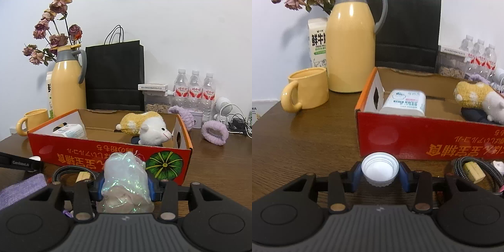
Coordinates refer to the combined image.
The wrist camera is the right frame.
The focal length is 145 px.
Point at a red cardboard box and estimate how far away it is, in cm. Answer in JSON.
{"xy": [420, 139], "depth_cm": 16.1}
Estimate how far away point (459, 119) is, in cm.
28.1
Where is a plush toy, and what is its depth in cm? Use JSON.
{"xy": [482, 101], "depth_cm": 23.9}
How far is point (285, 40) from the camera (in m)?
0.49
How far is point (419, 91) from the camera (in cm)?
22.5
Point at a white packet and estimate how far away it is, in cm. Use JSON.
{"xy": [405, 103], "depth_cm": 20.0}
